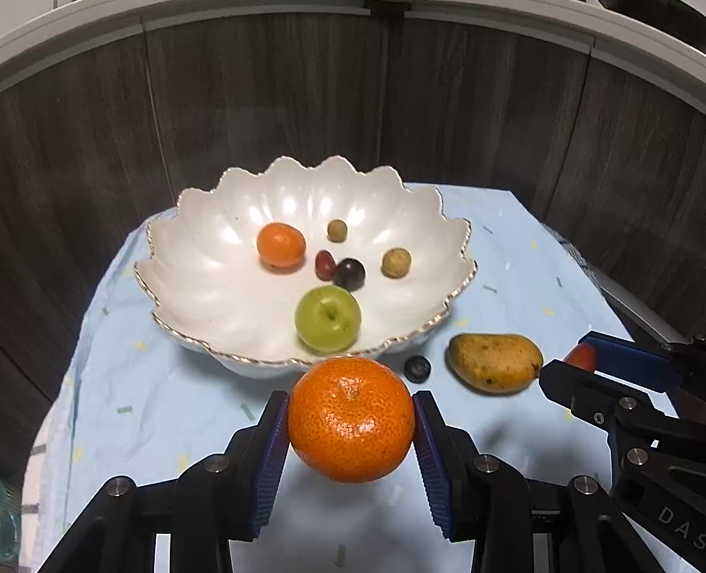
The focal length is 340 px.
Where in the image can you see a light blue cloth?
(158,407)

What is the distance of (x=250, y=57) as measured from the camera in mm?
417

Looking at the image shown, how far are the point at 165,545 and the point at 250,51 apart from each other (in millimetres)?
579

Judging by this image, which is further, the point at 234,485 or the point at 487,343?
the point at 487,343

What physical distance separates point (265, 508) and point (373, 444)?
0.122 ft

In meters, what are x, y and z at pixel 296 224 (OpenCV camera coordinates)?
(-0.062, -0.070, 0.374)

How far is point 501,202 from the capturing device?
0.46m

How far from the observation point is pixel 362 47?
1.726ft

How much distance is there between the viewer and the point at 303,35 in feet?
1.46

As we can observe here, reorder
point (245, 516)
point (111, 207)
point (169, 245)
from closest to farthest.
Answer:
point (245, 516) → point (169, 245) → point (111, 207)

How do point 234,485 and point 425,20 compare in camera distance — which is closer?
point 234,485

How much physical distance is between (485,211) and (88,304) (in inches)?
24.52

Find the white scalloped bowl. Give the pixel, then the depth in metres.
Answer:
(198, 261), 0.305 metres

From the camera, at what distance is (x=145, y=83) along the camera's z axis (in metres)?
0.34

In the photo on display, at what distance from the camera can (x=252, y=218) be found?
360mm

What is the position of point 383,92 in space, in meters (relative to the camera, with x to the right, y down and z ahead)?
(0.062, -0.399, 0.620)

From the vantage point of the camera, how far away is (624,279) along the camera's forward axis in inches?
15.98

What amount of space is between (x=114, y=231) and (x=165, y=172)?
0.385ft

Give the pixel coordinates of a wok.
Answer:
(656, 2)

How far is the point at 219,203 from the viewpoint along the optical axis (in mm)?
340
